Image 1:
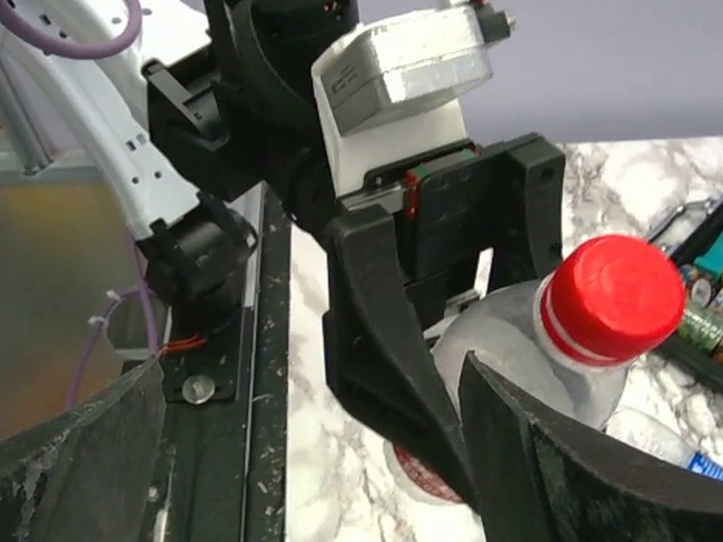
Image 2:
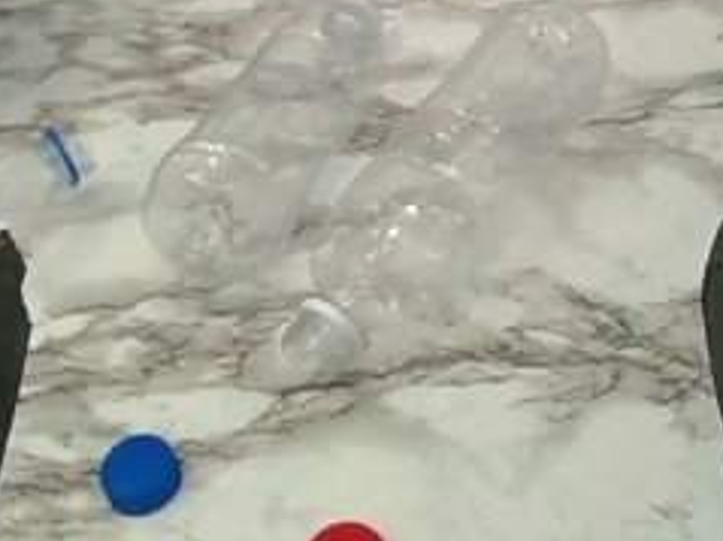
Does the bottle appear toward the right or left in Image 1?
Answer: right
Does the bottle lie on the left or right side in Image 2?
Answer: left
